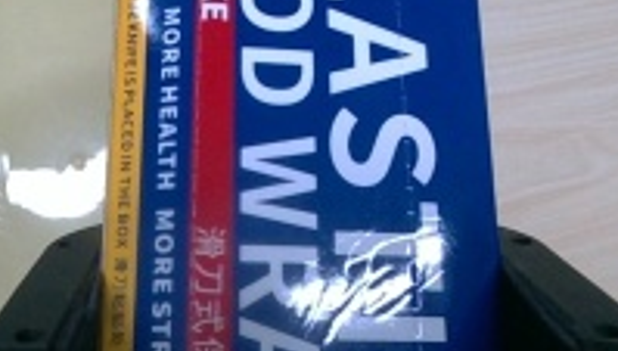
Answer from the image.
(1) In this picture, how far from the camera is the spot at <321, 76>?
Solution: 9.8 cm
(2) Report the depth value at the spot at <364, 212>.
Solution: 9.2 cm
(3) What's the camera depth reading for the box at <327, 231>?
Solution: 9.1 cm
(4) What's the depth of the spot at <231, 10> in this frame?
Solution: 9.8 cm
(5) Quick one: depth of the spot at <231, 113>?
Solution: 9.3 cm
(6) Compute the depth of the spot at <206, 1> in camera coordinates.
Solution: 9.8 cm
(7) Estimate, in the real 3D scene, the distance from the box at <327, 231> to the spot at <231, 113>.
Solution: 2.1 cm
